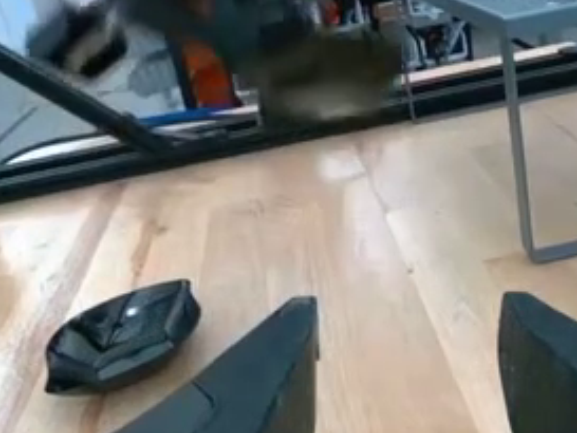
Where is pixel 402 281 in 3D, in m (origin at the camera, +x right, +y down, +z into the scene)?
(0.073, 0.042, 0.433)

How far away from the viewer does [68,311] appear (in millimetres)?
489

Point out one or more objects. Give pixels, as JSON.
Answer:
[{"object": "boards", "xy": [313, 286]}]

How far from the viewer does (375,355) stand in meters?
0.373

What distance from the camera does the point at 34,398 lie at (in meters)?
0.403

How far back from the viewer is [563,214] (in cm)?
46.6

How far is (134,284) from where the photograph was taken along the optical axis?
50.5 centimetres

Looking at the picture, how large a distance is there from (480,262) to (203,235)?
0.749 ft

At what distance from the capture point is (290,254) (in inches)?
19.71

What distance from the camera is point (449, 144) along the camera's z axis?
24.91 inches

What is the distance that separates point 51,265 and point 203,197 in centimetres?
14.5

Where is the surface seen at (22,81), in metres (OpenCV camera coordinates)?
(-0.259, -0.132, 0.682)

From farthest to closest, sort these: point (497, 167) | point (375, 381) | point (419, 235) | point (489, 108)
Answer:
1. point (489, 108)
2. point (497, 167)
3. point (419, 235)
4. point (375, 381)

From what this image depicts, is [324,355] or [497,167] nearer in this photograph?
[324,355]

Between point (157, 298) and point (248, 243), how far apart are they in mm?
126

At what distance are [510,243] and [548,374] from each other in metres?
0.383

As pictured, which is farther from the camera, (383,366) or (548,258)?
(548,258)

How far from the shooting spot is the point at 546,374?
8.4cm
